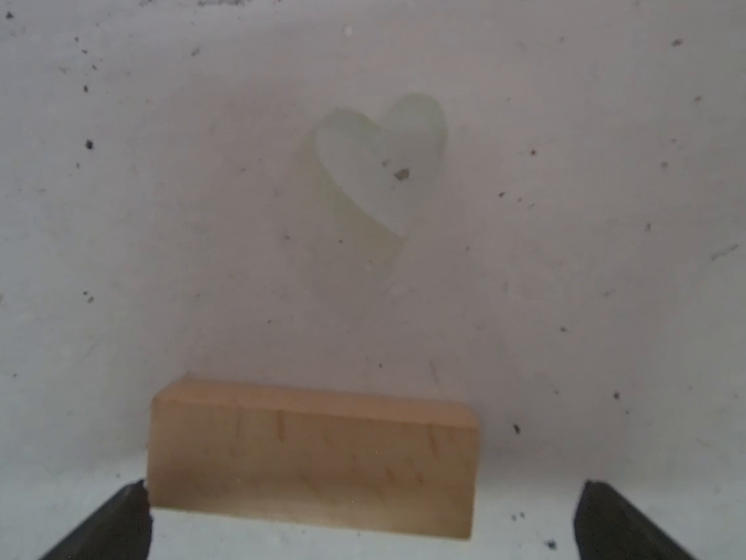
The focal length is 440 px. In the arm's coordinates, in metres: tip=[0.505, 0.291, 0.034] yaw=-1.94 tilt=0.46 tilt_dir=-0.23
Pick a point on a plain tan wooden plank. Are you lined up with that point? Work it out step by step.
Plain tan wooden plank: at (256, 451)
Where the gripper would land: (361, 497)
Error right in the picture ≈ -0.024 m
Error up in the picture ≈ 0.009 m
Picture right, in the arm's axes = (cos(yaw), sin(yaw)) = (cos(-1.94), sin(-1.94)) = (-0.361, -0.933)
Picture up, in the arm's axes = (-sin(yaw), cos(yaw)) = (0.933, -0.361)
Move = error right × picture right + error up × picture up = -0.024 × (-0.361, -0.933) + 0.009 × (0.933, -0.361) = (0.017, 0.019) m
New position = tip + move = (0.505, 0.291) + (0.017, 0.019) = (0.522, 0.310) m
Distance to move = √(0.017² + 0.019²) = 0.025 m
Lined up (within 0.02 m)? 0.025 ≥ 0.02, so no
